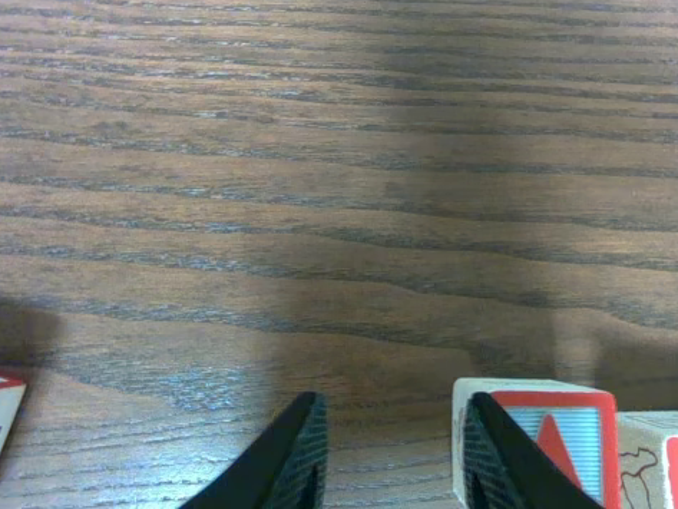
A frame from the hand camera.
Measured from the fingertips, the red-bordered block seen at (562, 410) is 1.5 inches away.
